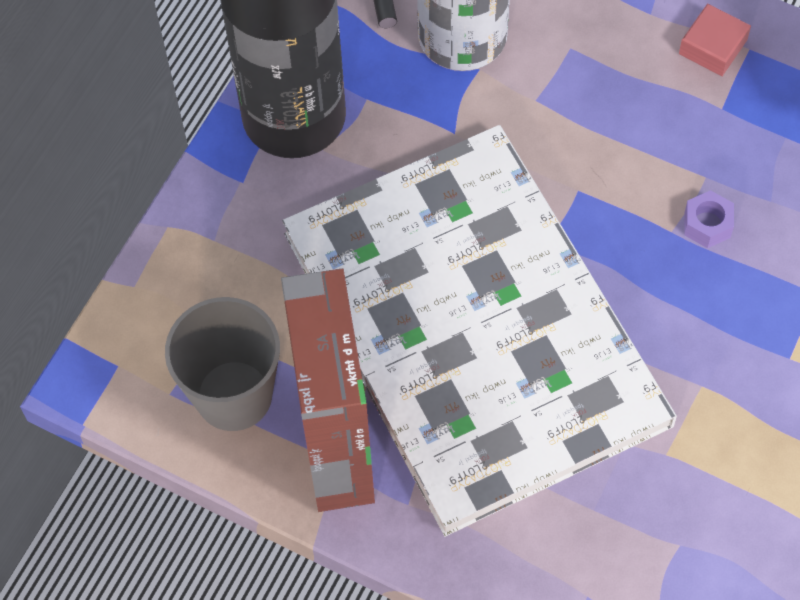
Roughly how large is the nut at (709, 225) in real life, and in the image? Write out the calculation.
Real size ≈ 4.0 cm
Edges: (709, 191), (709, 247)
Size in the image = 247 - 191 = 56 px
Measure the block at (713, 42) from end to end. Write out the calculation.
Real size ≈ 4.2 cm
Edges: (701, 65), (728, 14)
Size in the image = √((728 - 701)² + (65 - 14)²) = 58 px
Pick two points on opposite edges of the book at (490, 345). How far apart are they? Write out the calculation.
Real size ≈ 25.0 cm
Edges: (398, 170), (562, 479)
Size in the image = √((562 - 398)² + (479 - 170)²) = 350 px
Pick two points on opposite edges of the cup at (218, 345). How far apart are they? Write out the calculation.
Real size ≈ 8.6 cm
Edges: (190, 308), (268, 408)
Size in the image = √((268 - 190)² + (408 - 308)²) = 127 px
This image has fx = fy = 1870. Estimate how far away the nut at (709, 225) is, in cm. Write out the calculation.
Distance from the camera = focal length × real size / size in the image = 1870 × 4.0 / 56 = 133.6 cm
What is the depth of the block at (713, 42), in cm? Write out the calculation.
Distance from the camera = focal length × real size / size in the image = 1870 × 4.2 / 58 = 135.4 cm
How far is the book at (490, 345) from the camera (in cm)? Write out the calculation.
Distance from the camera = focal length × real size / size in the image = 1870 × 25.0 / 350 = 133.6 cm
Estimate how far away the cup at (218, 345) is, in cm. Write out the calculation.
Distance from the camera = focal length × real size / size in the image = 1870 × 8.6 / 127 = 126.6 cm
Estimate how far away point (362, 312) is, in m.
1.265
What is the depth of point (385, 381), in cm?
124.2
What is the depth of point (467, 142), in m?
1.321
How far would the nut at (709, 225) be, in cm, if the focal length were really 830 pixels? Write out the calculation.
Distance from the camera = focal length × real size / size in the image = 830 × 4.0 / 56 = 59.3 cm
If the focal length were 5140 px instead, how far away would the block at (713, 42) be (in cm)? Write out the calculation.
Distance from the camera = focal length × real size / size in the image = 5140 × 4.2 / 58 = 372.2 cm
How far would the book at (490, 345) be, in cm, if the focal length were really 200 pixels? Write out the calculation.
Distance from the camera = focal length × real size / size in the image = 200 × 25.0 / 350 = 14.3 cm
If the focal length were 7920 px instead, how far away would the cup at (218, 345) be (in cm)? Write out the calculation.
Distance from the camera = focal length × real size / size in the image = 7920 × 8.6 / 127 = 536.3 cm
